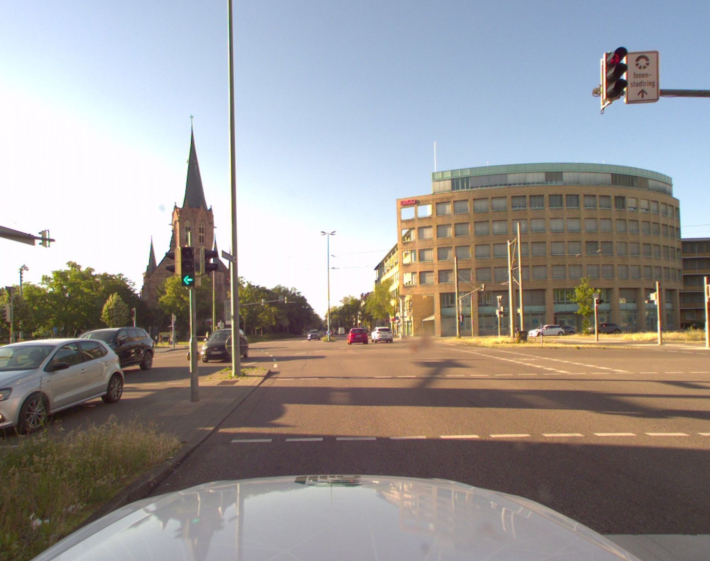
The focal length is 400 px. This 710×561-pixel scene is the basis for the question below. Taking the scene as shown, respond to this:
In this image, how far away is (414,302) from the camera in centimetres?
7560

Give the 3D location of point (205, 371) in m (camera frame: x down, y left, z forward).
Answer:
(3.28, 5.49, 14.09)

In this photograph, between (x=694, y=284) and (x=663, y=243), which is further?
(x=694, y=284)

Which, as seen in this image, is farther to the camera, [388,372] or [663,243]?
[663,243]

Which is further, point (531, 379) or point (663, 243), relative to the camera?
point (663, 243)

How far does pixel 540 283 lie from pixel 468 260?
1094cm

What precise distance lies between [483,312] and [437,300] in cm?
696

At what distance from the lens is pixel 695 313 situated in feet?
263

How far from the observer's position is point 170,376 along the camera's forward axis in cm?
1307

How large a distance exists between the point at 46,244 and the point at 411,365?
1912 centimetres

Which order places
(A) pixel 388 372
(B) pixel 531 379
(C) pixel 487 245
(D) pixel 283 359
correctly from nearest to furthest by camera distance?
1. (B) pixel 531 379
2. (A) pixel 388 372
3. (D) pixel 283 359
4. (C) pixel 487 245

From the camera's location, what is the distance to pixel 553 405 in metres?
7.35

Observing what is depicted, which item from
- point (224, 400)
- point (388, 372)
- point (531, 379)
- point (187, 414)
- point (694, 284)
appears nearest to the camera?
point (187, 414)

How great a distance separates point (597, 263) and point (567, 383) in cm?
6302

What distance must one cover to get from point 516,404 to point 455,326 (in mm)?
57741

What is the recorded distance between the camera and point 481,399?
8.00 metres

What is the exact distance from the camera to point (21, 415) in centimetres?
565

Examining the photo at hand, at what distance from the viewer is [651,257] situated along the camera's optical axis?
6841 cm

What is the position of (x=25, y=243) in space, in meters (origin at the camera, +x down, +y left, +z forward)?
(-1.72, 15.73, 18.23)

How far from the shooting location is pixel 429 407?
725cm

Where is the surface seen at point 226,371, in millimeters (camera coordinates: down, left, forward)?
(2975, 4270, 12774)

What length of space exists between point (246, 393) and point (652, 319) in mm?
77689

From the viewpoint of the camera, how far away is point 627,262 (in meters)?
66.1
